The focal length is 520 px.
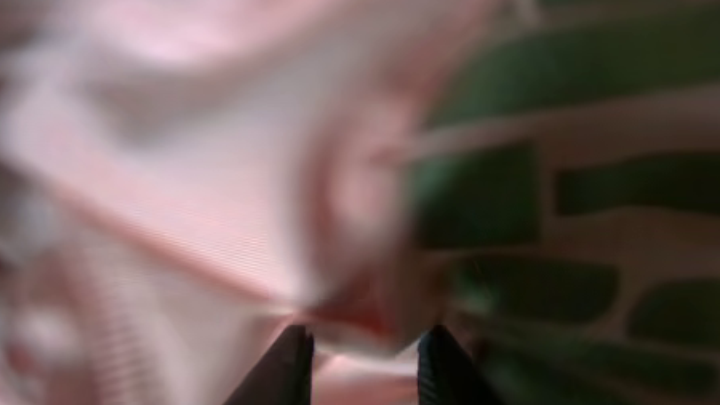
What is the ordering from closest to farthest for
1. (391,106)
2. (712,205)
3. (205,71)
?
(712,205), (391,106), (205,71)

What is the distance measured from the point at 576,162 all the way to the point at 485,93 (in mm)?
22

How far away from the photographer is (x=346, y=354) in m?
0.129

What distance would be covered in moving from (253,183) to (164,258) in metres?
0.044

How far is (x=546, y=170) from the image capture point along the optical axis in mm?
100

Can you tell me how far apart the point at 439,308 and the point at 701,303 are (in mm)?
50

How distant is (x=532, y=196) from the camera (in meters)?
0.102

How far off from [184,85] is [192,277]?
5.5 centimetres

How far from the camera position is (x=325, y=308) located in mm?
130

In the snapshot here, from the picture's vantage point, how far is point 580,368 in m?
0.106

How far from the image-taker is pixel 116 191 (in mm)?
157

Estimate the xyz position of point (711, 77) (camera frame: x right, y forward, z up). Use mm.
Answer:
(58, 84, 21)

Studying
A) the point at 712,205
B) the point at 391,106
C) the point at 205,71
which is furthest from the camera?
the point at 205,71

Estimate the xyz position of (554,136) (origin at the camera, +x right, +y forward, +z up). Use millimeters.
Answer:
(37, 98, 13)

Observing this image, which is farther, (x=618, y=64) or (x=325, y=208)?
(x=325, y=208)

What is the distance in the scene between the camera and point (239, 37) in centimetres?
12.6

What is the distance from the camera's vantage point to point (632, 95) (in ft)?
0.296

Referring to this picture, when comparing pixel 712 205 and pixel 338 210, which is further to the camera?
pixel 338 210

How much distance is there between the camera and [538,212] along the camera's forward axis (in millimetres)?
103

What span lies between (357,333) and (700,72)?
0.292 feet

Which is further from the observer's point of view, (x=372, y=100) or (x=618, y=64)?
(x=372, y=100)

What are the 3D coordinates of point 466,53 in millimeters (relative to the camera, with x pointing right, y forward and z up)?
(21, 102, 30)

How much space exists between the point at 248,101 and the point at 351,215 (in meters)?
0.038
